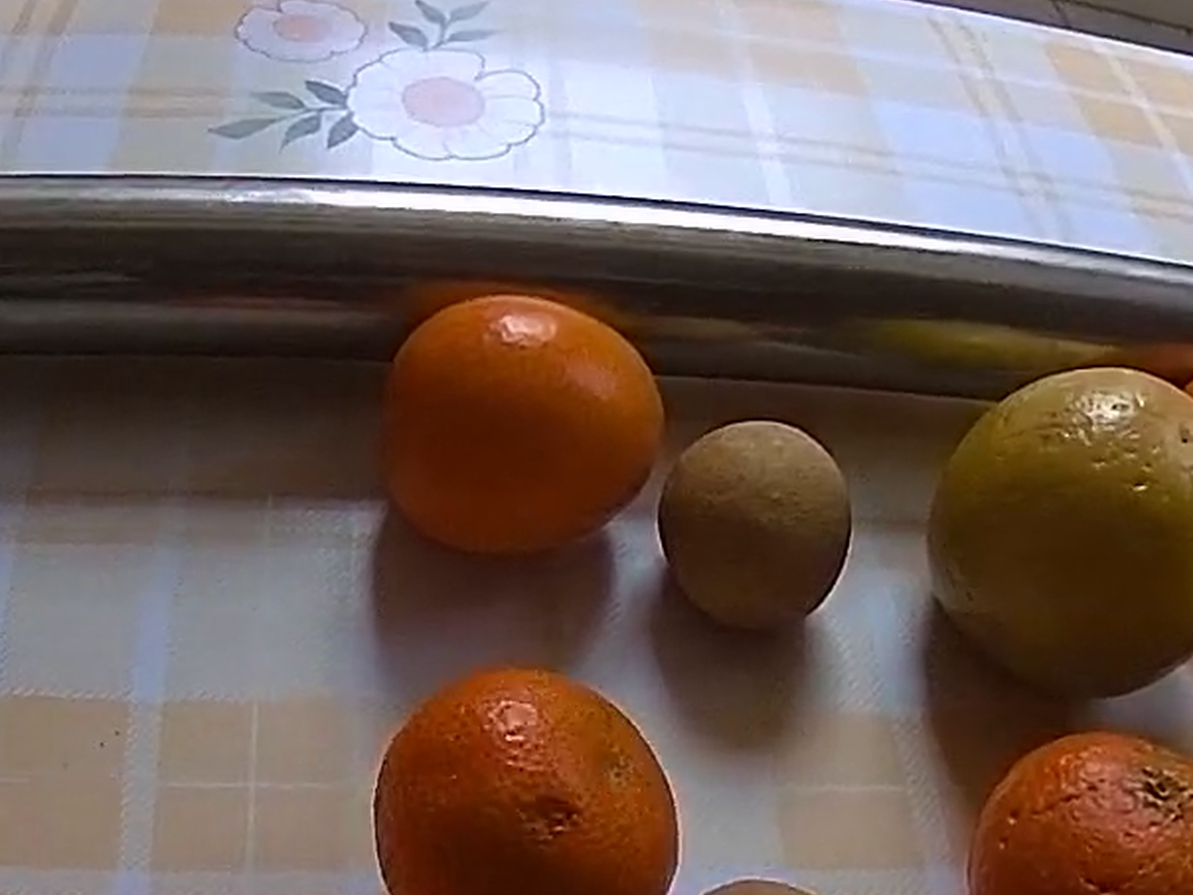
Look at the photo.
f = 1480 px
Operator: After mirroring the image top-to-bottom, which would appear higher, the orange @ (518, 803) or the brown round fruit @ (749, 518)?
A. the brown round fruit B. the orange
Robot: B
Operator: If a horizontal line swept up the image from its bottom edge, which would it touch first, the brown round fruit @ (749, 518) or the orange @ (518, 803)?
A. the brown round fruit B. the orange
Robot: B
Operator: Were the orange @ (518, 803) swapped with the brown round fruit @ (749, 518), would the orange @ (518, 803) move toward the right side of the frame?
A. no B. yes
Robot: B
